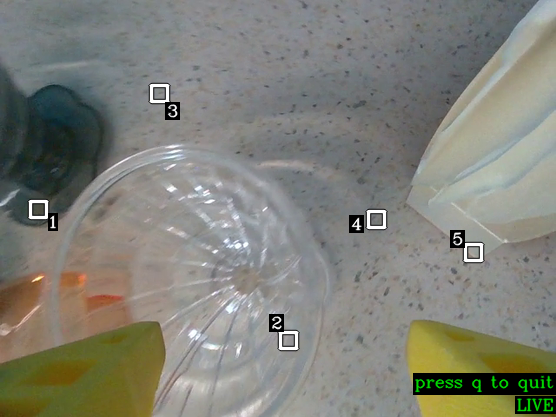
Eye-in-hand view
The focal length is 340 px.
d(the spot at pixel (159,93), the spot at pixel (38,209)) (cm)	11.1
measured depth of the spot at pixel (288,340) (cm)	18.6
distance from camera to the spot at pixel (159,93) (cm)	22.5
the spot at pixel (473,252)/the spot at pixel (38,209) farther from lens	spot at pixel (38,209)
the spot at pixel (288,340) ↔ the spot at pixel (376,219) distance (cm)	8.1
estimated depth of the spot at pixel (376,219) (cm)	18.3
